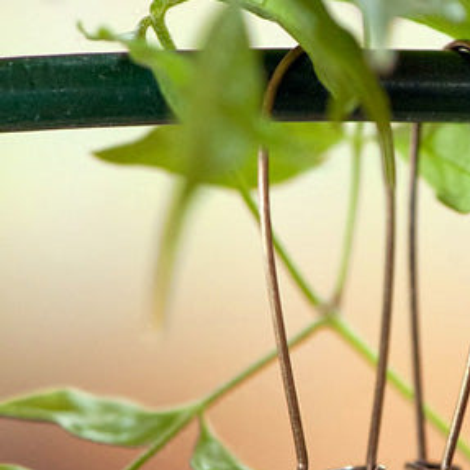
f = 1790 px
Query: what depth is the green leaf near (282, 159) at
Tell me briefly.
Result: About 138 millimeters from the camera.
